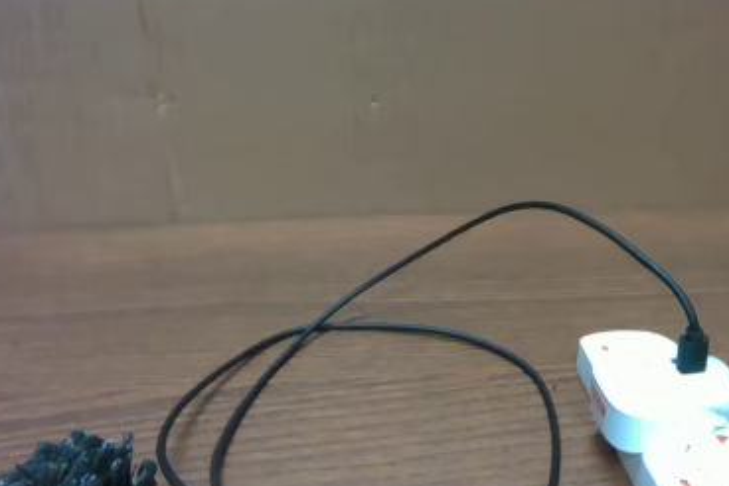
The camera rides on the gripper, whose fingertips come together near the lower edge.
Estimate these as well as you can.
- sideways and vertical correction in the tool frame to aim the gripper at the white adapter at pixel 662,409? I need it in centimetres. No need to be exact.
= right by 10, then down by 13
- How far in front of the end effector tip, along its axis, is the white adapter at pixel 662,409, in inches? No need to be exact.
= 7
